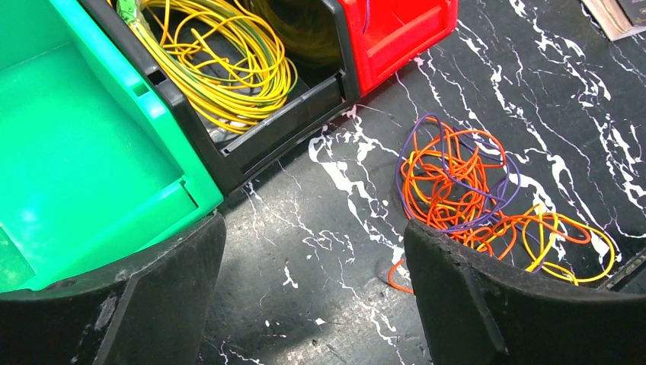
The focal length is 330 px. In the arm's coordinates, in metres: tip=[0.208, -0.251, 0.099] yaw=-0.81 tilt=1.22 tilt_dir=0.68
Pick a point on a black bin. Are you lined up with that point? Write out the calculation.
Black bin: pixel (266, 141)
Spot straight below the gripper: (287, 250)
Offset right in the picture ≈ -0.021 m
Offset up in the picture ≈ 0.062 m
Picture right, in the arm's axes = (cos(yaw), sin(yaw)) = (cos(-0.81), sin(-0.81)) = (0.689, -0.724)
Picture up, in the arm's axes = (-sin(yaw), cos(yaw)) = (0.724, 0.689)
Move = offset right * picture right + offset up * picture up = -0.021 * (0.689, -0.724) + 0.062 * (0.724, 0.689) = (0.030, 0.058) m
Target = tip + move = (0.208, -0.251) + (0.030, 0.058) = (0.238, -0.193) m
Length of the move = sqrt(0.030^2 + 0.058^2) = 0.065 m
Lined up (within 0.02 m)? 0.065 >= 0.02, so no
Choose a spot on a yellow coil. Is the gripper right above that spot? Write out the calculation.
Yellow coil: pixel (220, 69)
Spot straight below the gripper: (287, 250)
Offset right in the picture ≈ -0.058 m
Offset up in the picture ≈ 0.135 m
Picture right, in the arm's axes = (cos(yaw), sin(yaw)) = (cos(-0.81), sin(-0.81)) = (0.689, -0.724)
Picture up, in the arm's axes = (-sin(yaw), cos(yaw)) = (0.724, 0.689)
Move = offset right * picture right + offset up * picture up = -0.058 * (0.689, -0.724) + 0.135 * (0.724, 0.689) = (0.058, 0.135) m
Target = tip + move = (0.208, -0.251) + (0.058, 0.135) = (0.266, -0.116) m
Length of the move = sqrt(0.058^2 + 0.135^2) = 0.147 m
Lined up (within 0.02 m)? 0.147 >= 0.02, so no
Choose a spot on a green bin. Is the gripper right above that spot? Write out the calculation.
Green bin: pixel (77, 152)
Spot straight below the gripper: (287, 250)
Offset right in the picture ≈ -0.142 m
Offset up in the picture ≈ 0.059 m
Picture right, in the arm's axes = (cos(yaw), sin(yaw)) = (cos(-0.81), sin(-0.81)) = (0.689, -0.724)
Picture up, in the arm's axes = (-sin(yaw), cos(yaw)) = (0.724, 0.689)
Move = offset right * picture right + offset up * picture up = -0.142 * (0.689, -0.724) + 0.059 * (0.724, 0.689) = (-0.055, 0.143) m
Target = tip + move = (0.208, -0.251) + (-0.055, 0.143) = (0.153, -0.108) m
Length of the move = sqrt((-0.055)^2 + 0.143^2) = 0.153 m
Lined up (within 0.02 m)? 0.153 >= 0.02, so no
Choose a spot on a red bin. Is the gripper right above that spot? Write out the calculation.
Red bin: pixel (404, 35)
Spot straight below the gripper: (287, 250)
Offset right in the picture ≈ 0.077 m
Offset up in the picture ≈ 0.157 m
Picture right, in the arm's axes = (cos(yaw), sin(yaw)) = (cos(-0.81), sin(-0.81)) = (0.689, -0.724)
Picture up, in the arm's axes = (-sin(yaw), cos(yaw)) = (0.724, 0.689)
Move = offset right * picture right + offset up * picture up = 0.077 * (0.689, -0.724) + 0.157 * (0.724, 0.689) = (0.167, 0.052) m
Target = tip + move = (0.208, -0.251) + (0.167, 0.052) = (0.375, -0.199) m
Length of the move = sqrt(0.167^2 + 0.052^2) = 0.175 m
Lined up (within 0.02 m)? 0.175 >= 0.02, so no
